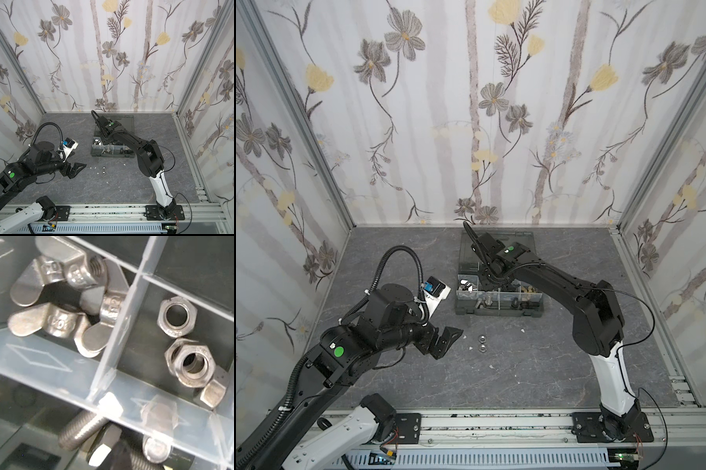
Query: Say whether the spot at pixel (111, 457) is located less than 20 cm from the camera that shot this. Answer yes or no.
Result: Yes.
Query: Guess how far the spot at pixel (68, 266) is from the lens.
Result: 16 cm.
Query: Say which is nearer to the lens: the spot at pixel (103, 424) or the spot at pixel (206, 385).
Result: The spot at pixel (206, 385).
Query: Estimate the camera's range to the spot at pixel (71, 312).
Result: 17 cm.
